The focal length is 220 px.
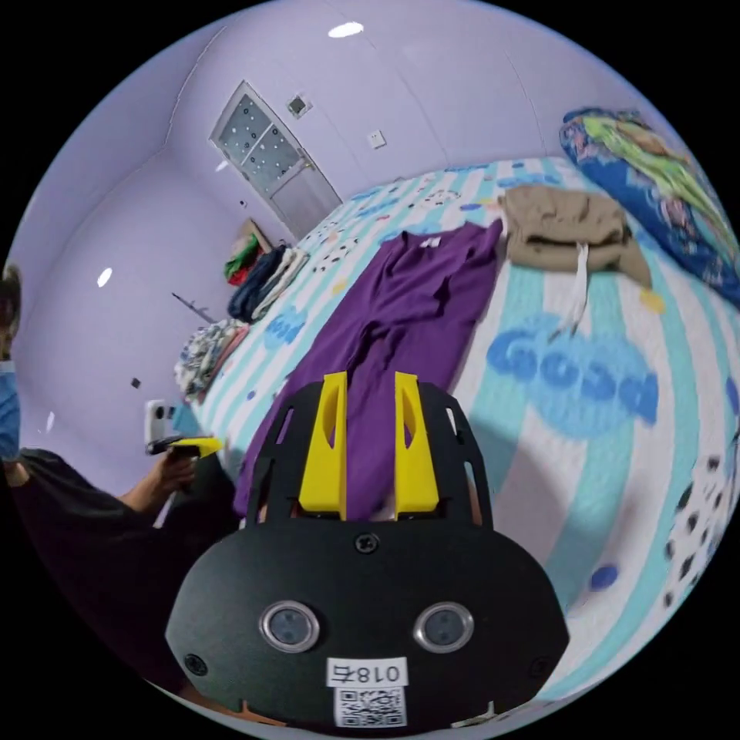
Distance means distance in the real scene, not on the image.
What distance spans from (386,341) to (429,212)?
59.6 cm

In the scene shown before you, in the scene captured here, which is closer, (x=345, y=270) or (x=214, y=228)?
(x=345, y=270)

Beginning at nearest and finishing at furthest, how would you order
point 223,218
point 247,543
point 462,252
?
point 247,543
point 462,252
point 223,218

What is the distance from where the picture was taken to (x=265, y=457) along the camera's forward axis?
0.234 ft

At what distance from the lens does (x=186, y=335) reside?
2.103 metres

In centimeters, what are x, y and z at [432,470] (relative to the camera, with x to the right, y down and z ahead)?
(2.1, 3.2, 6.9)

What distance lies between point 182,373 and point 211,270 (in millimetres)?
2435

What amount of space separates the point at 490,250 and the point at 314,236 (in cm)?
115.6

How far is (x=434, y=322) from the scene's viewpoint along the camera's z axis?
0.337m

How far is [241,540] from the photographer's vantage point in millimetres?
41

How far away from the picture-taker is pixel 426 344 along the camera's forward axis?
32.1 centimetres

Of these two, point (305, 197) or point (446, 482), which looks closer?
point (446, 482)

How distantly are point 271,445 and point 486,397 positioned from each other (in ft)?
0.828

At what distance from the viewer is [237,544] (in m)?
0.040

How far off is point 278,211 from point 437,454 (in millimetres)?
2703

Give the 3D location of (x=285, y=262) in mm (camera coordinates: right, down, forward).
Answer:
(-391, -507, 840)

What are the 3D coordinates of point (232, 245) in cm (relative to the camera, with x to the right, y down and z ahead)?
(-194.4, -180.4, 228.6)

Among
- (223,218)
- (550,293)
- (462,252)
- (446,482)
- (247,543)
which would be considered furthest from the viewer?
(223,218)

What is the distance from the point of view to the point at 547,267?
277 millimetres

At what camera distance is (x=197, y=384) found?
2.157 feet

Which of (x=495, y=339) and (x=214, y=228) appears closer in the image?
(x=495, y=339)

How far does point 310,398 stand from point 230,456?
545 millimetres

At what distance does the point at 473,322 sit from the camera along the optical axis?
31.1cm
